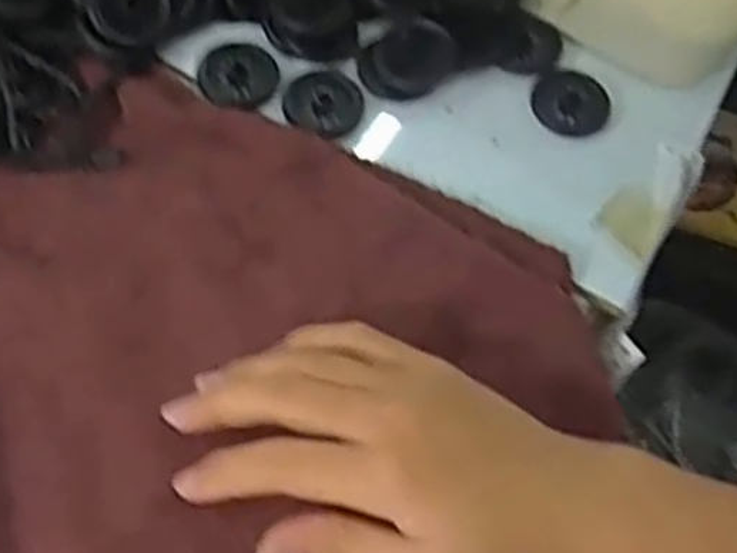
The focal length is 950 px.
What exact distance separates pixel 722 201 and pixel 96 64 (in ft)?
2.92

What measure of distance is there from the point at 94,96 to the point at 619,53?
0.817ft

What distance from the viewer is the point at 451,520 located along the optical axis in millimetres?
329

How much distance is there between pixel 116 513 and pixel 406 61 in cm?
24.2

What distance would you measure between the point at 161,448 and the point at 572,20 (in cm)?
28.2

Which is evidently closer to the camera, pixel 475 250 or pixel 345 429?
pixel 345 429

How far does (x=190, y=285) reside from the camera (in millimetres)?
379

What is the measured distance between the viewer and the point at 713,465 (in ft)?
3.37

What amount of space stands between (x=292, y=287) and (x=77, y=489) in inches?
4.61

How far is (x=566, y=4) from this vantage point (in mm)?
461

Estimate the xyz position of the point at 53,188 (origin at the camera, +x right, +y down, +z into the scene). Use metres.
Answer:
(-0.133, -0.037, 0.388)

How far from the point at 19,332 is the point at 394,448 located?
0.15 m

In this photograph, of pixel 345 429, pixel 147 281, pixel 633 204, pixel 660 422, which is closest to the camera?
pixel 345 429

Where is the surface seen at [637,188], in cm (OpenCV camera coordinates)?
(12.2, -4.0, 44.7)

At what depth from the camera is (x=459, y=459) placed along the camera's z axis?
0.33 metres

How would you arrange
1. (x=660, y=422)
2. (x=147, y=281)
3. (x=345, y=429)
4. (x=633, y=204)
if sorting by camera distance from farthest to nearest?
(x=660, y=422) → (x=633, y=204) → (x=147, y=281) → (x=345, y=429)

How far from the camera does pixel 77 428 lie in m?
0.35

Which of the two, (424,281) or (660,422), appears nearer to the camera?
(424,281)

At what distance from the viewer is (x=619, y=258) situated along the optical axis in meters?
0.43

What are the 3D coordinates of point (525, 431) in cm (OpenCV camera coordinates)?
(5.6, 5.6, 35.4)

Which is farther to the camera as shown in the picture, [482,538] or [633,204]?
[633,204]

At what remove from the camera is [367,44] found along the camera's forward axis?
45.1 centimetres

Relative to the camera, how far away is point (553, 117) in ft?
1.49
